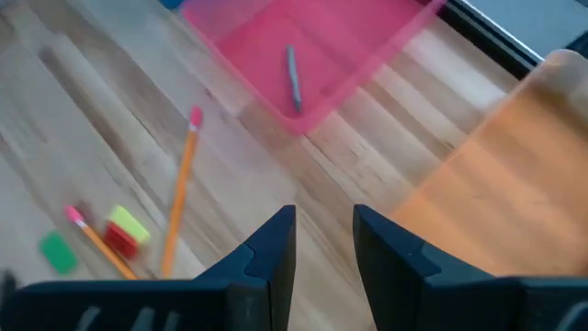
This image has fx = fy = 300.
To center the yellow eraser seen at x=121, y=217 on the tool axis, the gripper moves 207 mm left and 110 mm down.
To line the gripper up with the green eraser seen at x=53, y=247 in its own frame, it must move 138 mm down.
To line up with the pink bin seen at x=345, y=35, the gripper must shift right.
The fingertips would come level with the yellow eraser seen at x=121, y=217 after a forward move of 187 mm.
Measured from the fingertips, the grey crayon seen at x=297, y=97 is 260 mm away.
